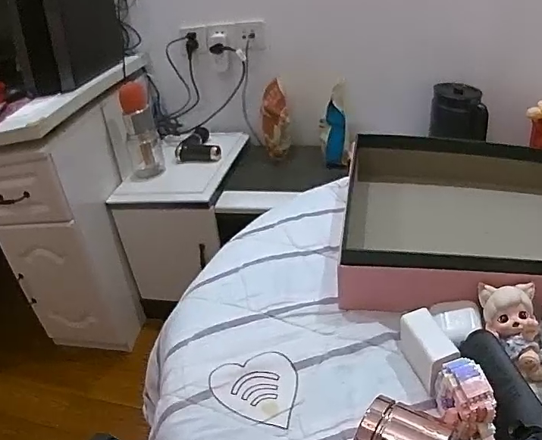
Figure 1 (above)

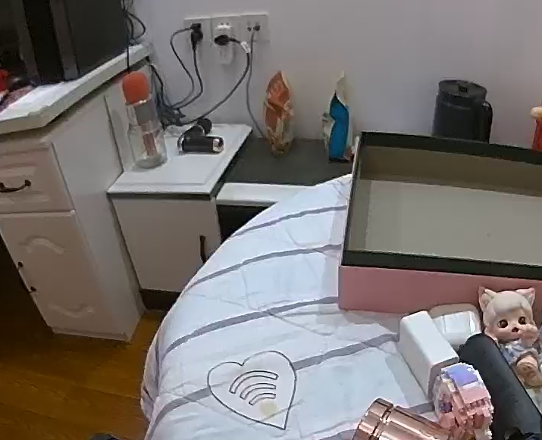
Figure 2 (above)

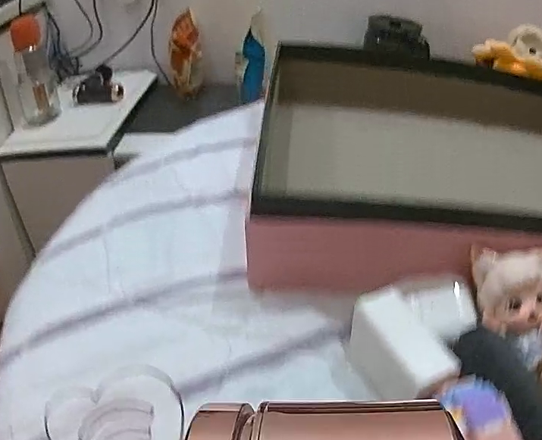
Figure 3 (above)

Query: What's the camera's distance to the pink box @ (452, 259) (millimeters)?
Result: The photo places the pink box @ (452, 259) at a depth of 226 mm.
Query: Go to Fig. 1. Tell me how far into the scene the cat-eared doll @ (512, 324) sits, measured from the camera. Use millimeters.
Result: Along the camera's viewing axis, the cat-eared doll @ (512, 324) is 307 mm out.
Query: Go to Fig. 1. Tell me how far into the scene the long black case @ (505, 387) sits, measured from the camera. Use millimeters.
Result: Seen from the camera, the long black case @ (505, 387) lies at a depth of 268 mm.
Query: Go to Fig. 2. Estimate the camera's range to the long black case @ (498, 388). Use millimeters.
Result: From where the picture was taken, the long black case @ (498, 388) is about 272 mm away.
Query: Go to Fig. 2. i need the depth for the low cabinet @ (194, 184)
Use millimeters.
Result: From where the picture was taken, the low cabinet @ (194, 184) is about 1160 mm away.
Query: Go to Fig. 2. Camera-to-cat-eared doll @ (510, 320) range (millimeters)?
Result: The estimated depth of the cat-eared doll @ (510, 320) from the camera is 310 mm.
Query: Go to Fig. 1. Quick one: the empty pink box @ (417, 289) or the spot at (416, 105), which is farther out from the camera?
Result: Of the spot at (416, 105) and the empty pink box @ (417, 289), the one with the larger depth is the spot at (416, 105).
